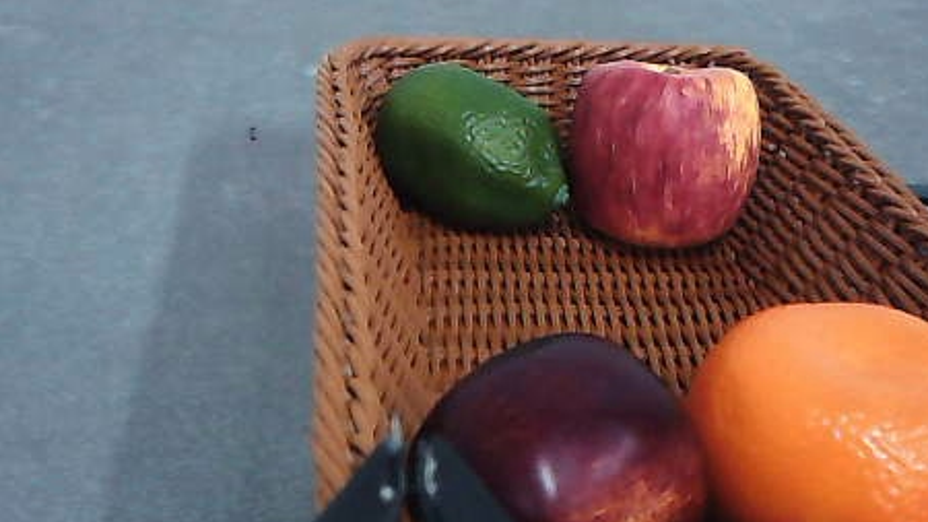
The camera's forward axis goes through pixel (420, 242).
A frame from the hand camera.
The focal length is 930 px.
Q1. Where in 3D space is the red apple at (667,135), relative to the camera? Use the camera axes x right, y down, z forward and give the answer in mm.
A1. 87, -38, 332

